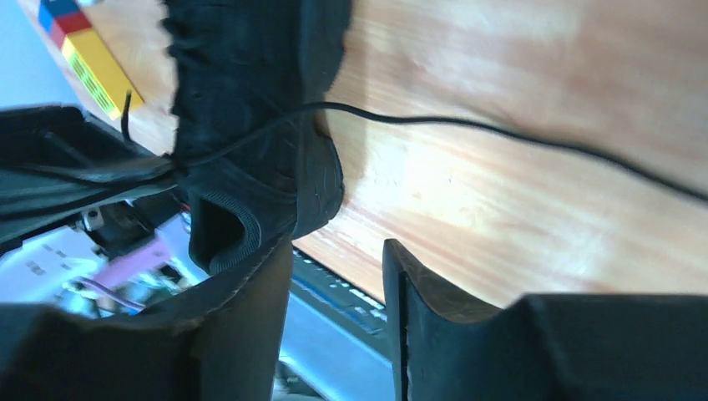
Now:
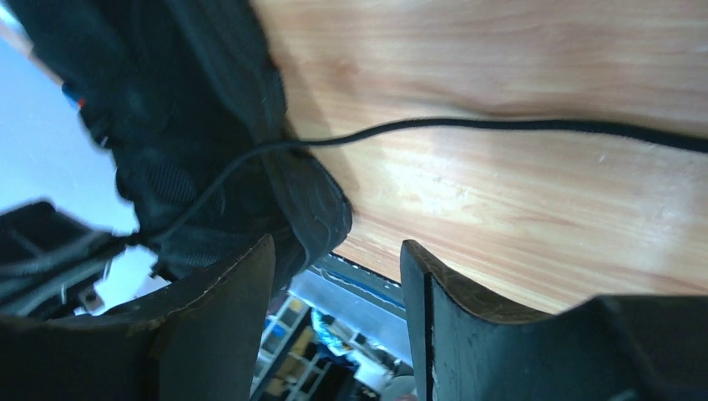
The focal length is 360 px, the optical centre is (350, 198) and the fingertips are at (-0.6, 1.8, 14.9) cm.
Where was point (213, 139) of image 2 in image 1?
[280, 89]
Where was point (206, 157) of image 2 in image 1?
[270, 102]
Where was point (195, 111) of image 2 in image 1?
[280, 59]
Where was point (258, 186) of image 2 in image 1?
[291, 146]
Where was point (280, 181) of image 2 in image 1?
[303, 150]
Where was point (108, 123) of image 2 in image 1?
[206, 40]
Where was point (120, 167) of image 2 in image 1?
[188, 84]
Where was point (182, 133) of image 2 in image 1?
[261, 73]
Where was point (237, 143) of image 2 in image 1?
[295, 100]
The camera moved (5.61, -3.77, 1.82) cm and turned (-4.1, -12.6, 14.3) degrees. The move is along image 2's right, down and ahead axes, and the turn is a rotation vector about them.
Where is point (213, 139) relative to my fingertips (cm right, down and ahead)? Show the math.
Match in image 1: (280, 89)
Lens distortion: small
Corrected for the turn = (280, 89) rotated by (4.1, 12.6, -14.3) degrees = (331, 75)
Disparity in x = 331 − 213 = 118 px
Pixels from centre = 331 − 350 = -19 px
Depth = (focal length × move right − pixels from centre × move ahead) / disparity = (360 × 5.61 − (-19) × 1.82) / 118 = (2019.6 − (-34.58)) / 118 = 2054.18 / 118 = 17.4 cm
Right of the camera = (x − centre x) × depth / focal length = (213 − 350) × 17.4 / 360 = -6.6 cm
Down from the camera = (y − centre y) × depth / focal length = (139 − 198) × 17.4 / 360 = -2.9 cm
Offset = (right, down, depth) − fingertips = (-6.6, -2.9, 17.4) − (-0.6, 1.8, 14.9) = (-6.0, -4.7, 2.5) cm
Between the fingers? no
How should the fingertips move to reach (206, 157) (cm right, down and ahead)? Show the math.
Match in image 1: (270, 102)
Lens distortion: small
Corrected for the turn = (270, 102) rotated by (4.1, 12.6, -14.3) degrees = (325, 90)
Disparity in x = 325 − 206 = 119 px
Pixels from centre = 325 − 350 = -25 px
Depth = (focal length × move right − pixels from centre × move ahead) / disparity = (360 × 5.61 − (-25) × 1.82) / 119 = (2019.6 − (-45.5)) / 119 = 2065.1 / 119 = 17.4 cm
Right of the camera = (x − centre x) × depth / focal length = (206 − 350) × 17.4 / 360 = -7.0 cm
Down from the camera = (y − centre y) × depth / focal length = (157 − 198) × 17.4 / 360 = -2.0 cm
Offset = (right, down, depth) − fingertips = (-7.0, -2.0, 17.4) − (-0.6, 1.8, 14.9) = (-6.4, -3.8, 2.5) cm
Between the fingers? no
